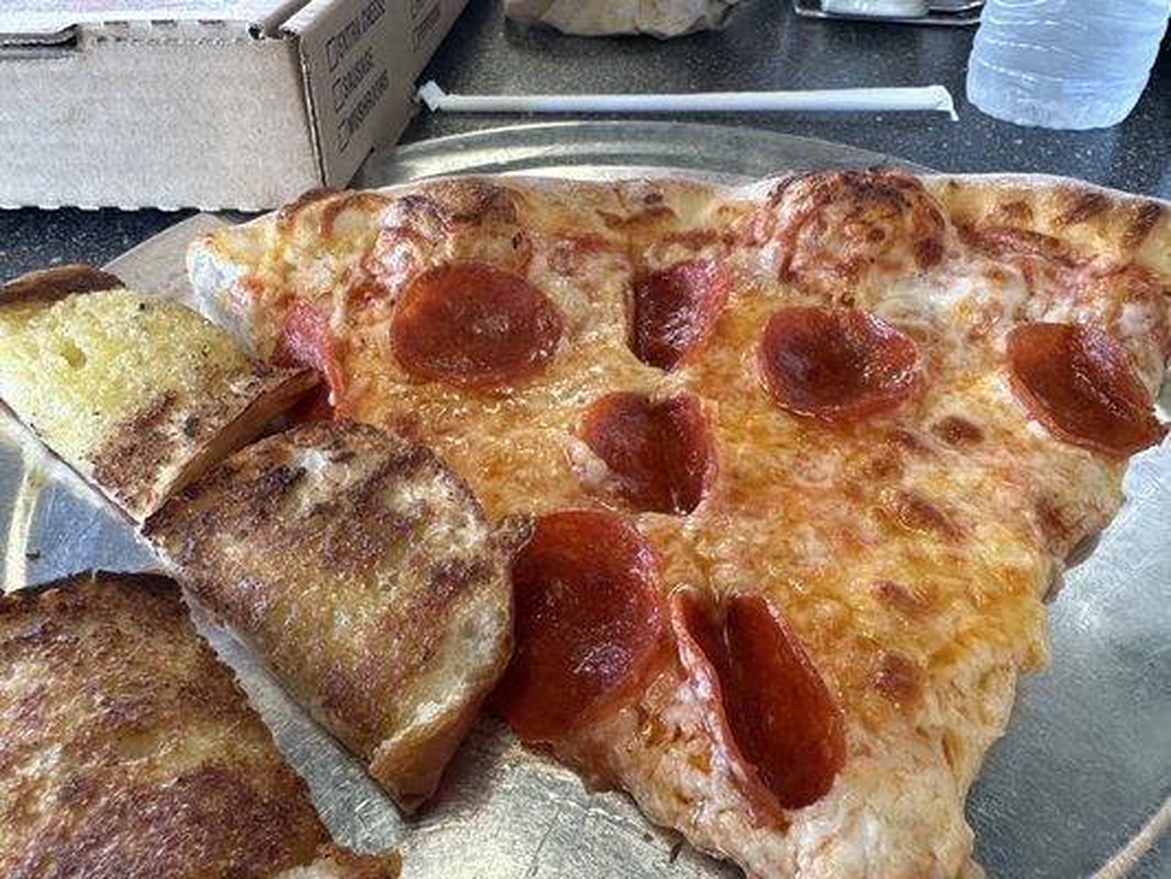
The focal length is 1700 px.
Input: How wide must the gripper open to fit around the toasted bread crust at 354,585?
Output: Somewhere near 6.1 cm.
Input: Work out how far the pepperoni slice at 578,622 is from the camera's viewpoint.
Output: Somewhere near 29.7 cm.
